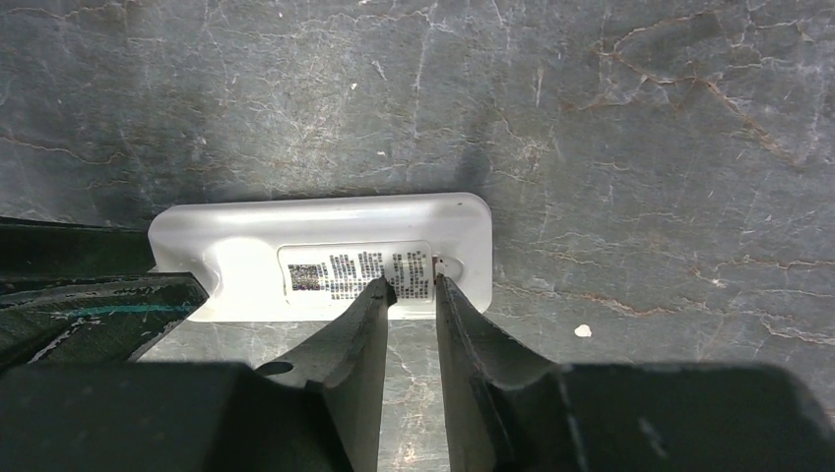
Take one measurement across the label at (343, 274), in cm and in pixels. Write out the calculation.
True size ~ 5.7 cm
Opposite edges: (283, 277), (432, 271)
Size in the image = sqrt((432 - 283)**2 + (277 - 271)**2) = 149 px
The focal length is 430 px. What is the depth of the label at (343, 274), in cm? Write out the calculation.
Depth = focal length * true size / size in the image = 430 * 5.7 / 149 = 16.4 cm
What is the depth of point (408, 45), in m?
0.147
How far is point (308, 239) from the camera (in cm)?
15.7
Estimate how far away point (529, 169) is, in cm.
15.9
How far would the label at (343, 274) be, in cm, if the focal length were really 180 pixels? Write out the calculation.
Depth = focal length * true size / size in the image = 180 * 5.7 / 149 = 6.9 cm
